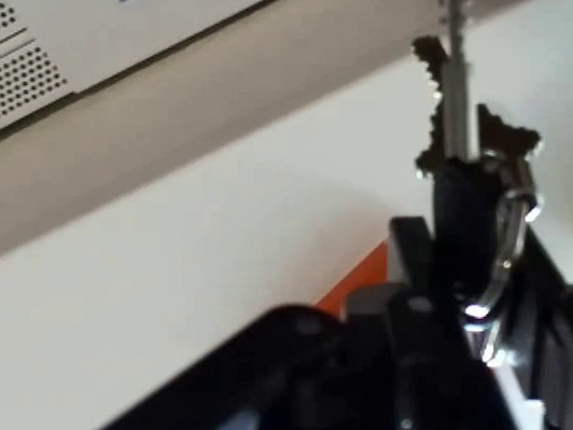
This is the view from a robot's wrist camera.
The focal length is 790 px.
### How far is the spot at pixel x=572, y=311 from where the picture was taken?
~4.9 in

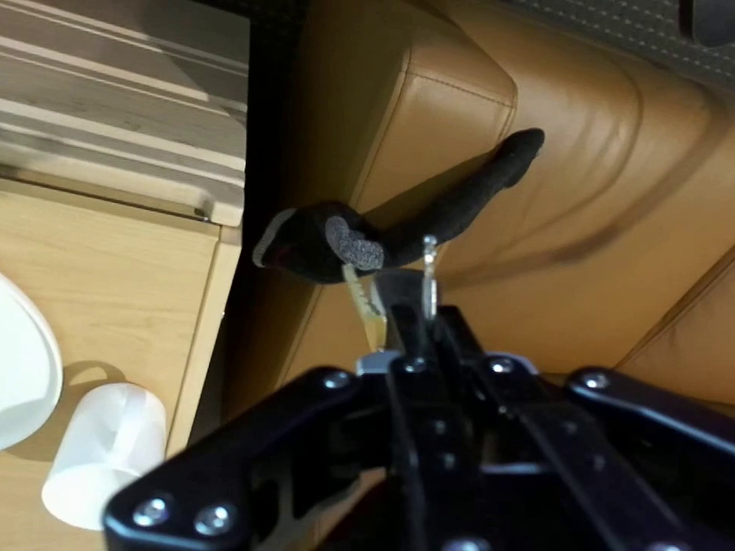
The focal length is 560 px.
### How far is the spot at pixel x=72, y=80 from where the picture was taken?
~21.1 in

